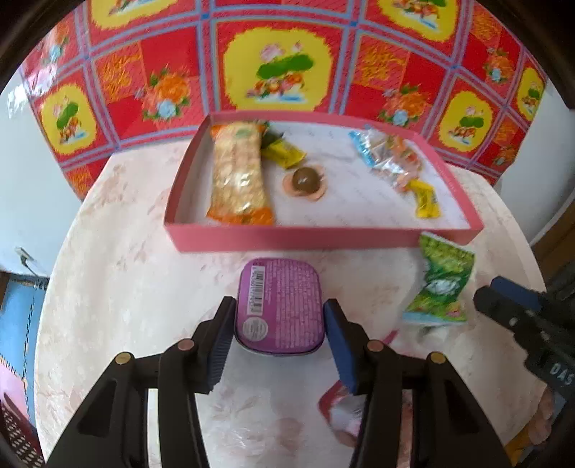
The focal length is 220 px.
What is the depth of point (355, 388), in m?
0.061
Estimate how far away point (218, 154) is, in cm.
16.5
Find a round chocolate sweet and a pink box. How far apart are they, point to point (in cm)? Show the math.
Round chocolate sweet: at (306, 181), depth ≈ 17.8 cm
Pink box: at (196, 234), depth ≈ 13.1 cm
Gap in the image plane ≈ 8.8 cm
Depth gap = 17.8 − 13.1 = 4.7 cm
Distance = √(gap in the image plane² + depth gap²) = √(8.8² + 4.7²) = 10.0 cm
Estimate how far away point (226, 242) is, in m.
0.139
